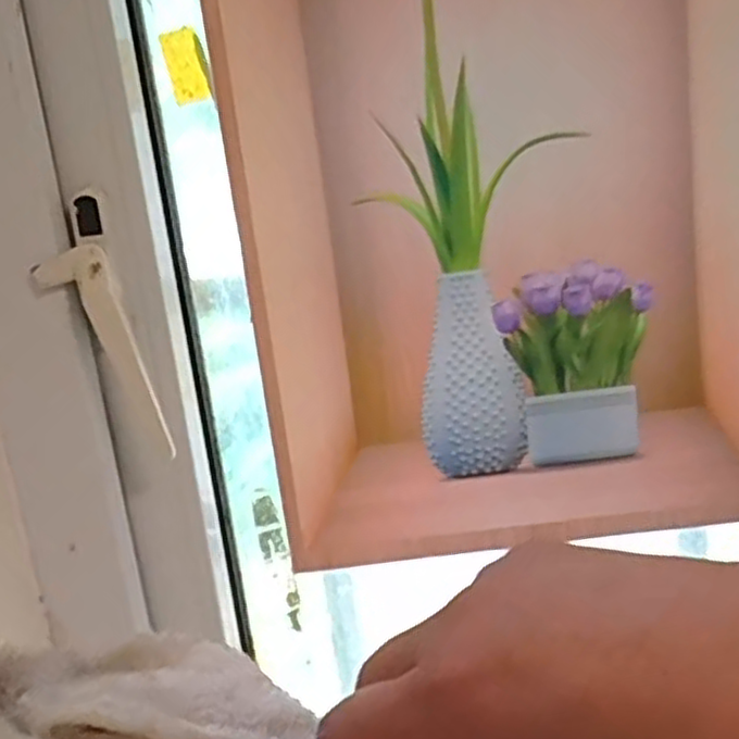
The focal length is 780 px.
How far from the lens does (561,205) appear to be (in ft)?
1.40

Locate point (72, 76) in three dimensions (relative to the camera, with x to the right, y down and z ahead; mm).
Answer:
(-147, -145, 384)

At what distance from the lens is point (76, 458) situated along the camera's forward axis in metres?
0.41

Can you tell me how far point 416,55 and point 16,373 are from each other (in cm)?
26.5

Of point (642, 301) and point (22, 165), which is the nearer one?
point (22, 165)

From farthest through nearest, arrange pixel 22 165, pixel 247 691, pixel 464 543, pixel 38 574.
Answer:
pixel 464 543, pixel 38 574, pixel 22 165, pixel 247 691

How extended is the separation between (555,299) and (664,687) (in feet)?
0.94

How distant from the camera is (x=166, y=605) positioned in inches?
17.43

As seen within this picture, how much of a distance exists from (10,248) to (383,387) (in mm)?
208

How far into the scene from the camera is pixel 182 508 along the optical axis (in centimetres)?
43.6

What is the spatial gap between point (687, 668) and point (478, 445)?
285mm

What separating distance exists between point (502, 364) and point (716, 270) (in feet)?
0.43

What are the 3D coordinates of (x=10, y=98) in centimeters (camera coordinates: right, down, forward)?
(-17.1, -12.9, 37.1)

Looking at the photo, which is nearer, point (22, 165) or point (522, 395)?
point (22, 165)

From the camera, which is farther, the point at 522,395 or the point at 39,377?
the point at 522,395

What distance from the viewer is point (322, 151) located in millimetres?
418

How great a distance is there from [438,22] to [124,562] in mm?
337

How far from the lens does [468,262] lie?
0.43 meters

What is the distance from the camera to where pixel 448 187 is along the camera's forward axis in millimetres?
422

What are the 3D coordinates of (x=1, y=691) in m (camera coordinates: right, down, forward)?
(-0.091, 0.080, 0.193)

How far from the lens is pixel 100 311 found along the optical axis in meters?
0.38

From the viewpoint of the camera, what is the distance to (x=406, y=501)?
46.6 cm

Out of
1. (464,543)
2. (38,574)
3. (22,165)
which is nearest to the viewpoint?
(22,165)
